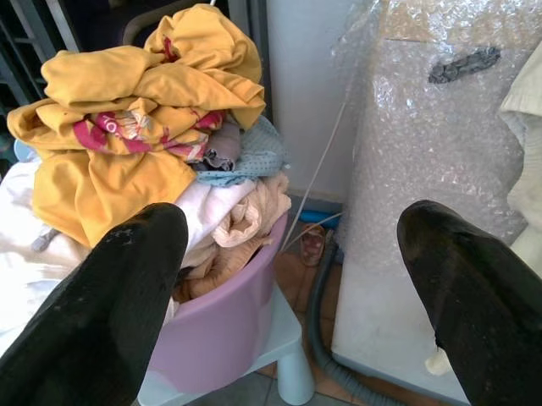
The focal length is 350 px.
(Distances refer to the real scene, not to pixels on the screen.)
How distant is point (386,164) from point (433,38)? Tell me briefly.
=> The estimated distance from point (386,164) to point (433,38) is 5.3 in.
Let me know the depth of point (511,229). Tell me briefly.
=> The z-distance from the camera to point (511,229) is 14.1 in.
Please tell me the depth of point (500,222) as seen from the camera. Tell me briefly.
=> The photo places point (500,222) at a depth of 14.1 in.
